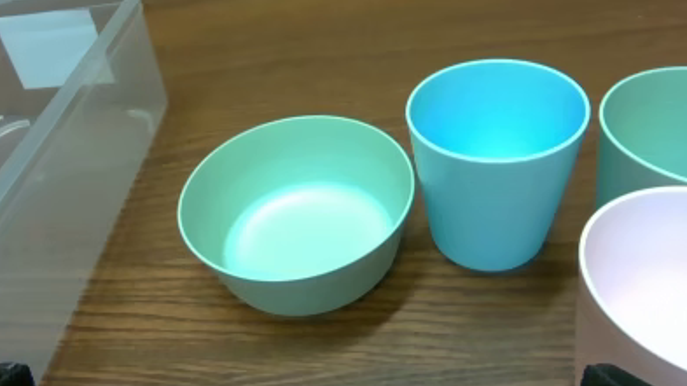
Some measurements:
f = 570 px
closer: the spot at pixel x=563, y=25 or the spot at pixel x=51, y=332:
The spot at pixel x=51, y=332.
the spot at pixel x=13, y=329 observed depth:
9.7 inches.
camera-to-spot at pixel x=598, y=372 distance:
3.6 inches.
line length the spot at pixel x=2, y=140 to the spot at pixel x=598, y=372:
18.8 inches.
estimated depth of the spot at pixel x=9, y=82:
17.4 inches.
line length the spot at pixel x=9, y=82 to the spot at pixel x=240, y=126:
8.0 inches.
